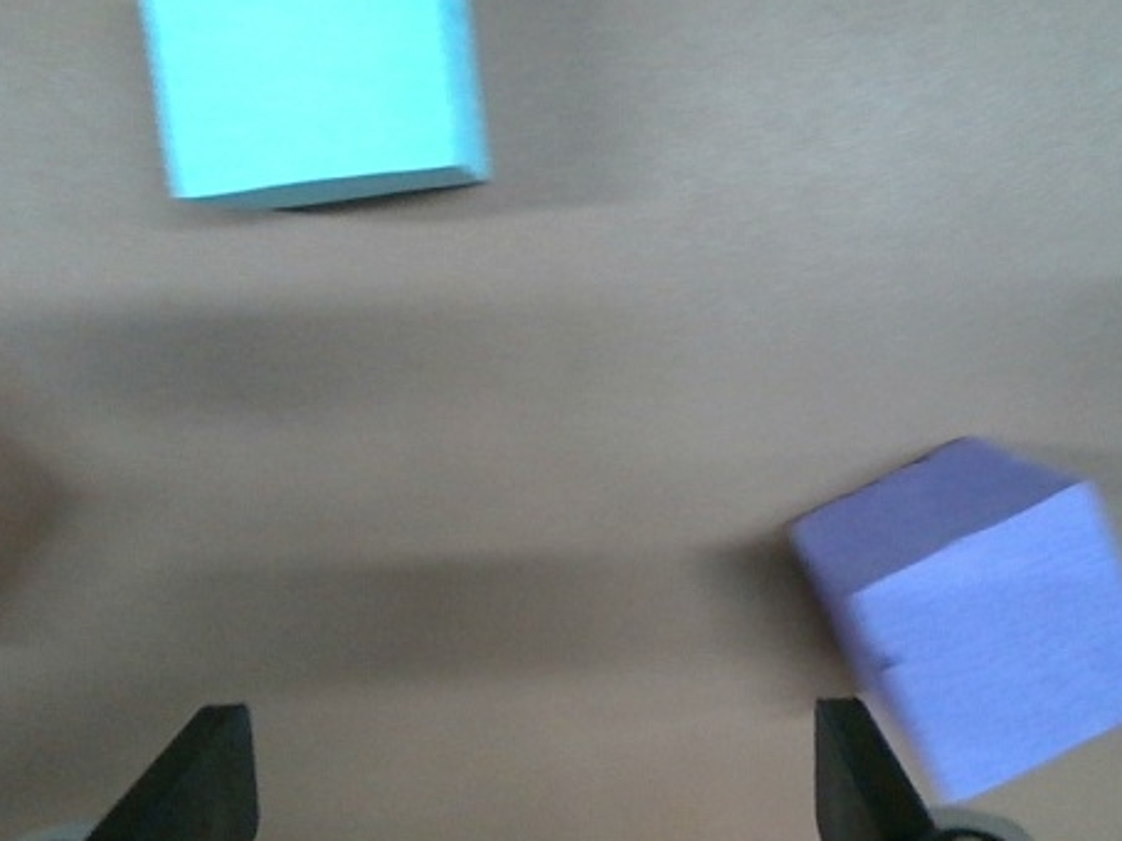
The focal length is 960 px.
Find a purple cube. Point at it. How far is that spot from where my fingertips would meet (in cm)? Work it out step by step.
Where the fingertips would meet: pixel (537, 716), depth: about 16.4 cm
Purple cube: pixel (990, 610), depth: about 22.0 cm
Ahead = object depth - fingertip depth = 22.0 - 16.4 = 5.6 cm
Right of the fingertips: about 10.1 cm
Down from the fingertips: about -0.4 cm
Straight-line distance = sqrt(ahead^2 + right^2 + down^2) = sqrt(5.6^2 + 10.1^2 + (-0.4)^2) = 11.6 cm
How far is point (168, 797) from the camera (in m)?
0.12
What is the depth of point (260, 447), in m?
0.26
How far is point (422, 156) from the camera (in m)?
0.20
